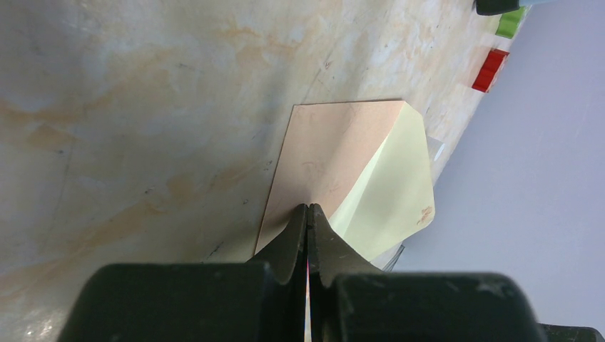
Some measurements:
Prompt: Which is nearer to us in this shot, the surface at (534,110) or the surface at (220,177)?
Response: The surface at (220,177)

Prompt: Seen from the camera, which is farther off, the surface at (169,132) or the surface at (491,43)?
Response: The surface at (491,43)

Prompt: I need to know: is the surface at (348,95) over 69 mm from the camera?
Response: Yes

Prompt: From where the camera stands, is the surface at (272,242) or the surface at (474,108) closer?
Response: The surface at (272,242)

